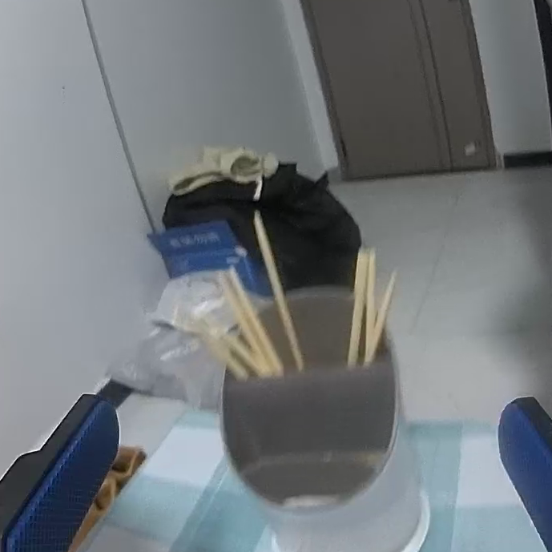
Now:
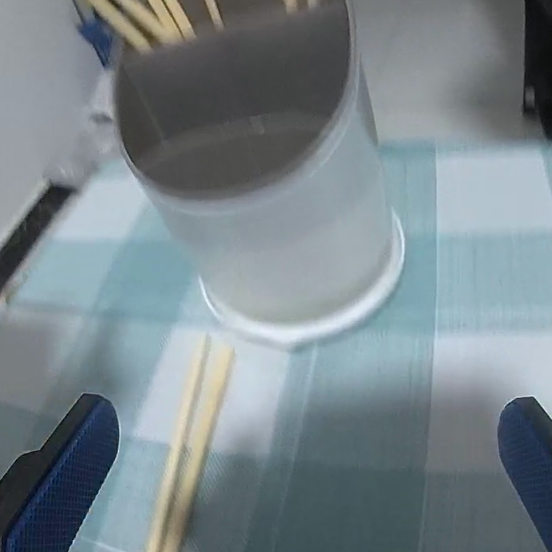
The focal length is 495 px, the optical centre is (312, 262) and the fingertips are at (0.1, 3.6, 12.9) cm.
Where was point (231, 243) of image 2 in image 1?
[302, 528]
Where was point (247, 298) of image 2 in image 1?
out of view
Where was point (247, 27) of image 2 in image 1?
[321, 377]
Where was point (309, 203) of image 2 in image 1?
[361, 510]
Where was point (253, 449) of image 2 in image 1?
out of view
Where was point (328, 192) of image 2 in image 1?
[375, 503]
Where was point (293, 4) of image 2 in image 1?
[354, 359]
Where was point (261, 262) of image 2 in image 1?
[322, 539]
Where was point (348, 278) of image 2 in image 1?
[385, 546]
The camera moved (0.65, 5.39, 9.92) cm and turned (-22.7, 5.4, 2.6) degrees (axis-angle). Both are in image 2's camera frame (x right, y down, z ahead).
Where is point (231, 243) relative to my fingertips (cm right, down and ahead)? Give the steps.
Match in image 1: (302, 528)
Lens distortion: too large to triangulate
Estimated depth ≈ 19.7 cm
Right of the camera = (x - centre x) × depth / focal length = (231 - 312) × 19.7 / 495 = -3.2 cm
Down from the camera = (y - centre y) × depth / focal length = (243 - 262) × 19.7 / 495 = -0.8 cm
From the fingertips = (right, down, depth) - fingertips = (-3.2, -0.8, 19.7) - (0.1, 3.6, 12.9) = (-3.3, -4.4, 6.8) cm
Between the fingers? no
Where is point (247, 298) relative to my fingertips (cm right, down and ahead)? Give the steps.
Match in image 1: out of view, so can't triangulate
Estimated depth ≈ 23.1 cm
Right of the camera = (x - centre x) × depth / focal length = (247 - 312) × 23.1 / 495 = -3.0 cm
Down from the camera = (y - centre y) × depth / focal length = (298 - 262) × 23.1 / 495 = 1.7 cm
From the fingertips = (right, down, depth) - fingertips = (-3.0, 1.7, 23.1) - (0.1, 3.6, 12.9) = (-3.1, -1.9, 10.2) cm
Between the fingers? no
